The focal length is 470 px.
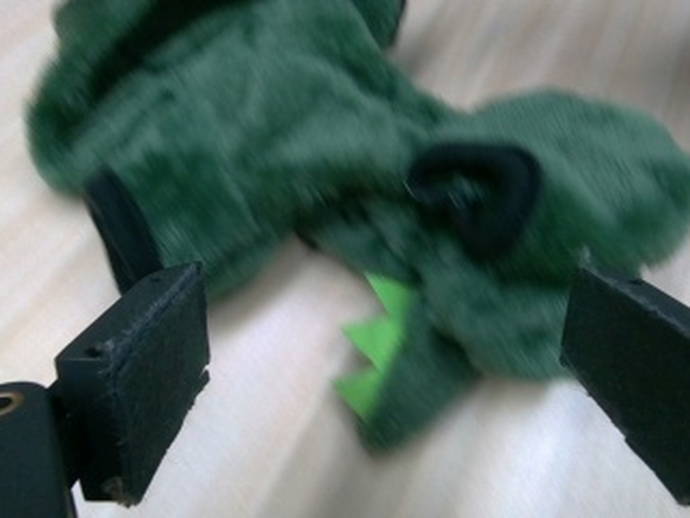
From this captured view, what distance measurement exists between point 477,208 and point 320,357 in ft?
0.233

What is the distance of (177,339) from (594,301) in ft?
0.236

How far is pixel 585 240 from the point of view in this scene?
133mm

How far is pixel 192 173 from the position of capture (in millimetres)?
150

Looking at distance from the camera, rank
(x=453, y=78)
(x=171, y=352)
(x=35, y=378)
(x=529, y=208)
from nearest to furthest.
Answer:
(x=171, y=352)
(x=529, y=208)
(x=35, y=378)
(x=453, y=78)

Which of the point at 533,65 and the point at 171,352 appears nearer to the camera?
the point at 171,352

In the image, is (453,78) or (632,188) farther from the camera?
(453,78)

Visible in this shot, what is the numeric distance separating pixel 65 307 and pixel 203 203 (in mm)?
67

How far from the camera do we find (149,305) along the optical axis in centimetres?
7.3

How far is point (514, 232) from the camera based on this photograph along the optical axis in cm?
13.3

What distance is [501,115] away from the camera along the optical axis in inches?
6.03

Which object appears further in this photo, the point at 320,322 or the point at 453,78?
the point at 453,78

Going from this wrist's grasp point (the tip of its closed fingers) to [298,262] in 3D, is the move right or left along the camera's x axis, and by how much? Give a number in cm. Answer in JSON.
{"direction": "left", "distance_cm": 2.7}

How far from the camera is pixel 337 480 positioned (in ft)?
0.465

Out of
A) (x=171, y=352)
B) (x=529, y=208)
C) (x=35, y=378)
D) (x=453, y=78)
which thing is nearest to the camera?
(x=171, y=352)

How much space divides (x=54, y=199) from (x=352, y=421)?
146 millimetres

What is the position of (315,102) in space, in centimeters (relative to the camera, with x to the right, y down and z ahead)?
(-1.0, -5.1, 15.4)

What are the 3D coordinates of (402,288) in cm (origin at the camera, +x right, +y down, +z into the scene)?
(1.8, 0.9, 15.0)

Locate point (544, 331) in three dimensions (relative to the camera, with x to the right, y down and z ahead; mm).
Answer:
(60, 22, 140)

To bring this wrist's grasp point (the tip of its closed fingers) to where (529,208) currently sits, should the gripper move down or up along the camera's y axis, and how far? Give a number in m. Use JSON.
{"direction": "up", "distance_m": 0.022}

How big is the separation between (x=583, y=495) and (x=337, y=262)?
109 millimetres

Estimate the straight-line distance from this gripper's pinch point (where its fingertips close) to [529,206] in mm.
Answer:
51

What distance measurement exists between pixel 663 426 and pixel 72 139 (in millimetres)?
199

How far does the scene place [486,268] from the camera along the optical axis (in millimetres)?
143

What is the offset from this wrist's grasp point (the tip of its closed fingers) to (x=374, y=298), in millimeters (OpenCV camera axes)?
(1, 7, 56)

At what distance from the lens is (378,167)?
149 mm

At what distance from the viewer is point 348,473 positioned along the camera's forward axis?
0.143 metres
